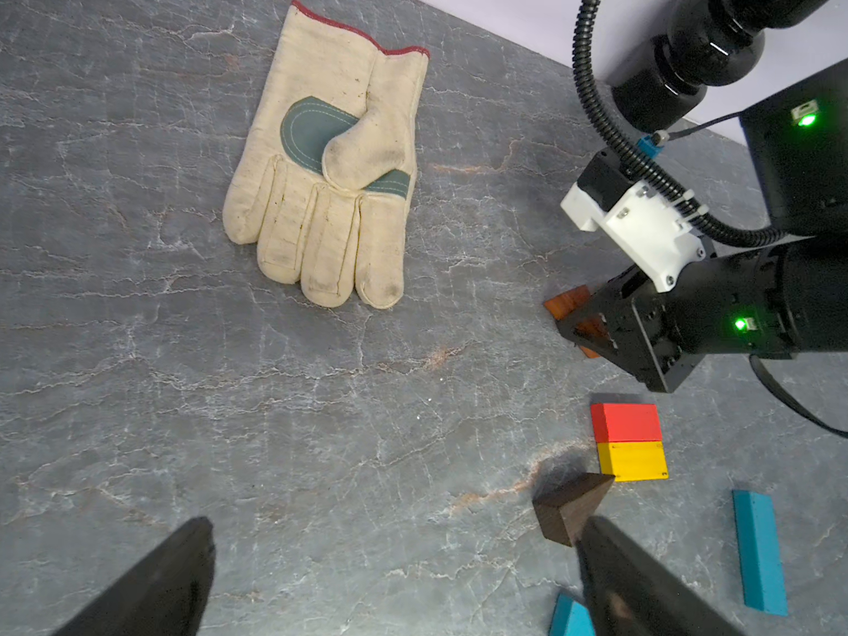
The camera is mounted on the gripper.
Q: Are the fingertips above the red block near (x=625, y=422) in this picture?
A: no
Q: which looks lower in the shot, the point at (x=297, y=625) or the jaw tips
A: the point at (x=297, y=625)
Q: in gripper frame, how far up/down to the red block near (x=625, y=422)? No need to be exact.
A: down by 123 millimetres
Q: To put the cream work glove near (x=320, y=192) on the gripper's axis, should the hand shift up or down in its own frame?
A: up
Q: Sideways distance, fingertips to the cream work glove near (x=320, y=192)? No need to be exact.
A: left by 53 millimetres
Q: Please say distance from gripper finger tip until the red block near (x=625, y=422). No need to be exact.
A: roughly 299 millimetres
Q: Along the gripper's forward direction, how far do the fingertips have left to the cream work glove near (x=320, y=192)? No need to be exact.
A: roughly 238 millimetres
